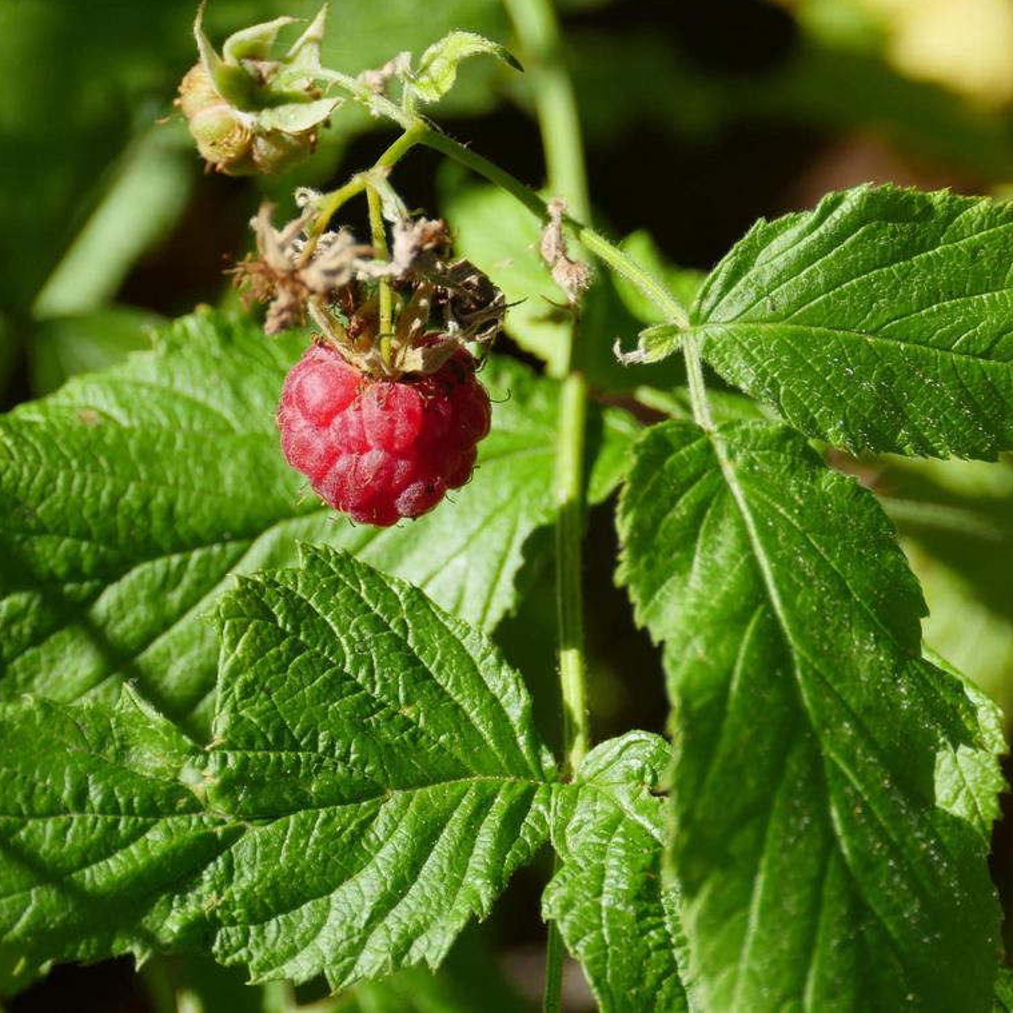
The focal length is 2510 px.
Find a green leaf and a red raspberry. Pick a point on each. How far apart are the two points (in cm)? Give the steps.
Green leaf: pixel (982, 343), depth ~ 18.0 cm
Red raspberry: pixel (382, 433), depth ~ 17.8 cm
Gap in the image plane ~ 4.3 cm
Depth gap = 18.0 - 17.8 = 0.2 cm
Total distance = sqrt(gap in the image plane**2 + depth gap**2) = sqrt(4.3**2 + 0.2**2) = 4.3 cm
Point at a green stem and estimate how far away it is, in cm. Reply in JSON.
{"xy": [571, 565], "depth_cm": 19.7}
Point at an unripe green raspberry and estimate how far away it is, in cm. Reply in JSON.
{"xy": [254, 99], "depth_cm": 17.4}
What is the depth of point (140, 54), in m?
0.272
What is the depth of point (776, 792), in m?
0.163
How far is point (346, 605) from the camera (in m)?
0.182
